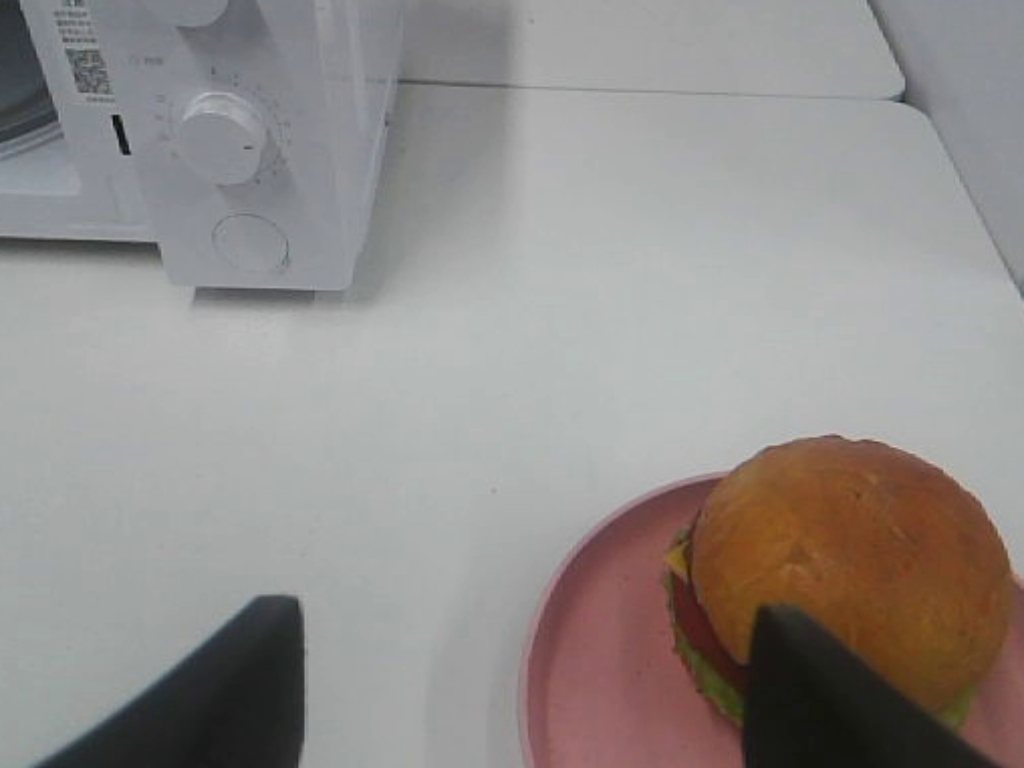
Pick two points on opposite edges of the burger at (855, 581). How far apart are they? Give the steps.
Physical span ≈ 11.1 cm
Edges: (666, 577), (1014, 586)
Span in the image = √((1014 - 666)² + (586 - 577)²) = 348 px
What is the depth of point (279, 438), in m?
0.455
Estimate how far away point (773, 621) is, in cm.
11.4
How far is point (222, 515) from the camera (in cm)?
42.4
